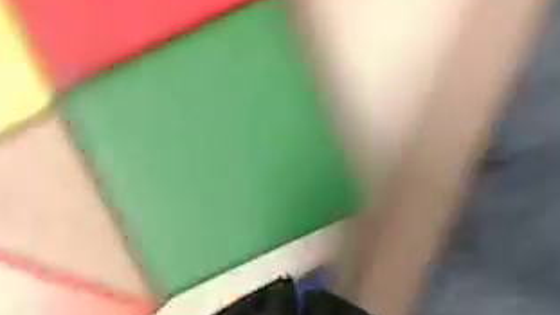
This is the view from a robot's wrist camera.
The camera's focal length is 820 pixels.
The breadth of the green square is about 37 millimetres.
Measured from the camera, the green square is 127 millimetres away.
